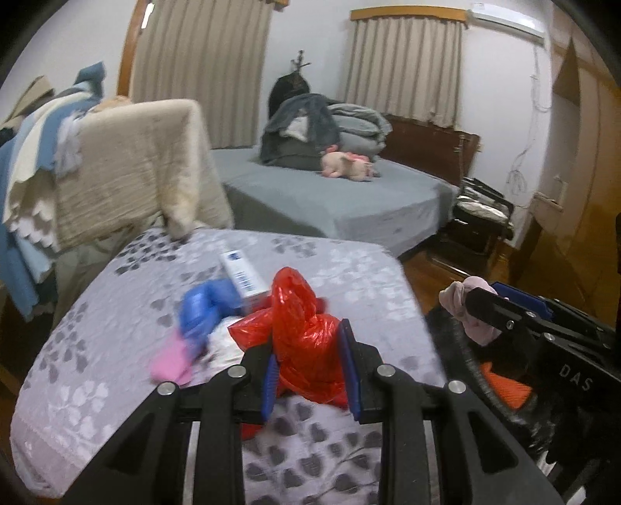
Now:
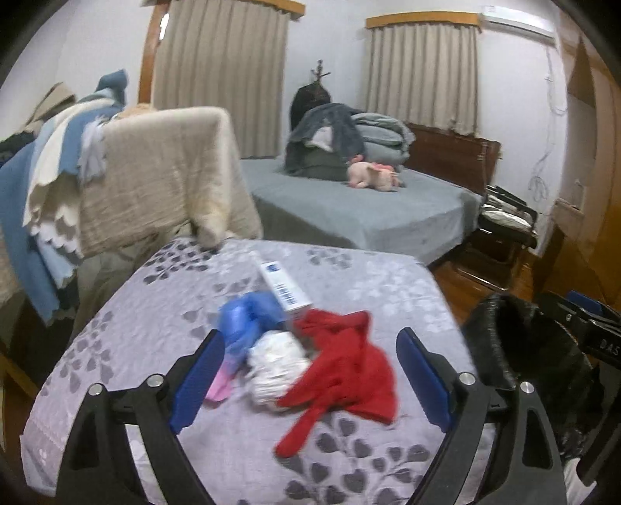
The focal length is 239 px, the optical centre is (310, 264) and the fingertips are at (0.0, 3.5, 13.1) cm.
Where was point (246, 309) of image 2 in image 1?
[206, 296]
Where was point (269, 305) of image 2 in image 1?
[227, 292]
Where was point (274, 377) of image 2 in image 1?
[228, 361]
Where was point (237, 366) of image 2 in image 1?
[198, 351]
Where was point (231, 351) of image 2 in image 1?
[191, 336]
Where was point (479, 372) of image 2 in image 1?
[442, 359]
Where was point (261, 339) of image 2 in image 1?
[220, 325]
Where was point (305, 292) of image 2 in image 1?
[264, 280]
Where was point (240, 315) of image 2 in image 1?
[200, 302]
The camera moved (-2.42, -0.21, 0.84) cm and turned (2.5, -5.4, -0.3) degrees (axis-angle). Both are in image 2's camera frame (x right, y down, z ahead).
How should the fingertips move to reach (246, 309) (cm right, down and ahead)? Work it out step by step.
Match in image 1: (206, 296)
Lens distortion: too large to triangulate
Estimated depth ≈ 24.0 cm
Right of the camera ≈ -6.7 cm
Down from the camera ≈ 4.7 cm
From the fingertips = (right, down, depth) - fingertips = (-6.7, 4.7, 24.0) - (0.0, 3.5, 13.1) = (-6.7, 1.2, 10.9) cm
If I closed now, would that point be between the fingertips? no
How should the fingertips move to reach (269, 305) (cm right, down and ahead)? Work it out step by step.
Match in image 1: (227, 292)
Lens distortion: too large to triangulate
Estimated depth ≈ 24.6 cm
Right of the camera = (x - centre x) · depth / focal length = (269 - 310) · 24.6 / 239 = -4.2 cm
Down from the camera = (y - centre y) · depth / focal length = (305 - 264) · 24.6 / 239 = 4.2 cm
From the fingertips = (right, down, depth) - fingertips = (-4.2, 4.2, 24.6) - (0.0, 3.5, 13.1) = (-4.2, 0.7, 11.5) cm
If I closed now, would that point be between the fingertips? no
